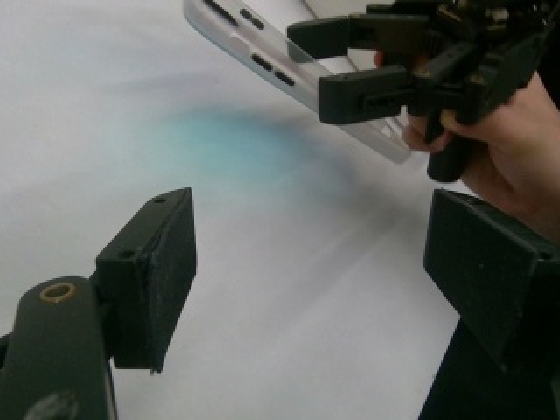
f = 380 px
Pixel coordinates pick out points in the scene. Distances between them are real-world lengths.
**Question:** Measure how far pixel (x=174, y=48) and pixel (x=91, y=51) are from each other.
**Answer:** 0.058 metres

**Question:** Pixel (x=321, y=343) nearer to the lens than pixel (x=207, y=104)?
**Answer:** Yes

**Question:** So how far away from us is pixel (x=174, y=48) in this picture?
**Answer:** 0.255 metres

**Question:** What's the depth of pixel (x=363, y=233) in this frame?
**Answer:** 0.278 metres

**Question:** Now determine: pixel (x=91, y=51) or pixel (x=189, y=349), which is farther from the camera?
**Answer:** Pixel (x=91, y=51)

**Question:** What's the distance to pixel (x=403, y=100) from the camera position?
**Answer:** 0.176 metres

